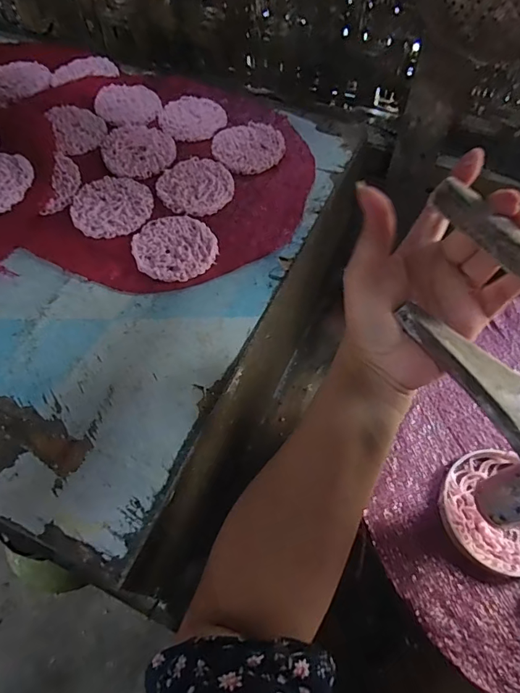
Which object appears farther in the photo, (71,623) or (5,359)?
(71,623)

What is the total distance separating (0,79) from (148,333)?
42.7 cm

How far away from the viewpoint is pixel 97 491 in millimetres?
312

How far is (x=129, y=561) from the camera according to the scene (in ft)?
0.953

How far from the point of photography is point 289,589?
0.256m

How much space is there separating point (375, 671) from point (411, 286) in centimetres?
39.8

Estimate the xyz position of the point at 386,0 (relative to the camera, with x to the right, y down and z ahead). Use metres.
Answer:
(0.165, -0.450, 0.591)

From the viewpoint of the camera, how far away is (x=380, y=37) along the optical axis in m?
0.630

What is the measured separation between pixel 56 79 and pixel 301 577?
617 mm

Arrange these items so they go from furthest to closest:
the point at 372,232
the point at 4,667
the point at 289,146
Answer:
the point at 4,667, the point at 289,146, the point at 372,232

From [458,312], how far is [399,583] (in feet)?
0.610

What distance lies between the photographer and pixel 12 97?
53.9 cm

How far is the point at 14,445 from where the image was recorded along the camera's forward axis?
12.83 inches

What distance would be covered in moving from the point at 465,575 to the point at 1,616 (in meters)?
1.226

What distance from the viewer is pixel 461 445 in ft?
1.214

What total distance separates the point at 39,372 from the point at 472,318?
1.050 ft

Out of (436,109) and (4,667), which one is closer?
(436,109)

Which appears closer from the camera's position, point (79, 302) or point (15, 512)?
point (15, 512)

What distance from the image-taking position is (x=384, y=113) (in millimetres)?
708

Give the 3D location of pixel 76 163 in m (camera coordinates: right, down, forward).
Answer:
(-0.193, -0.192, 0.477)

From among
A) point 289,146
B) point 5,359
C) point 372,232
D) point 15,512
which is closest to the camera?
point 372,232

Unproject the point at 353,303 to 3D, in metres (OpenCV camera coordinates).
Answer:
(0.058, -0.026, 0.279)

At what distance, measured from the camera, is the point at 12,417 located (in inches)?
13.34
